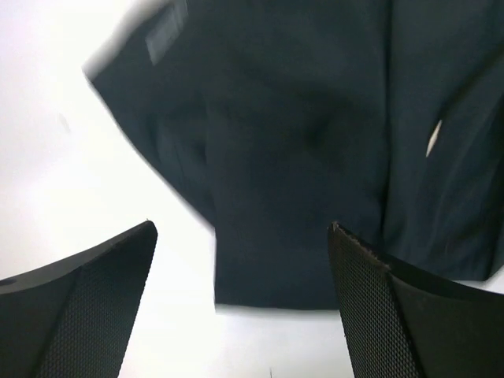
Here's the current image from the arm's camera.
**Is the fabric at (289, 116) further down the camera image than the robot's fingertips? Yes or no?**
No.

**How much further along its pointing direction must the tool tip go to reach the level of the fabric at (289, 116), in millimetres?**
151 millimetres from the fingertips.

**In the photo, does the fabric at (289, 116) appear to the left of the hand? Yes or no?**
no

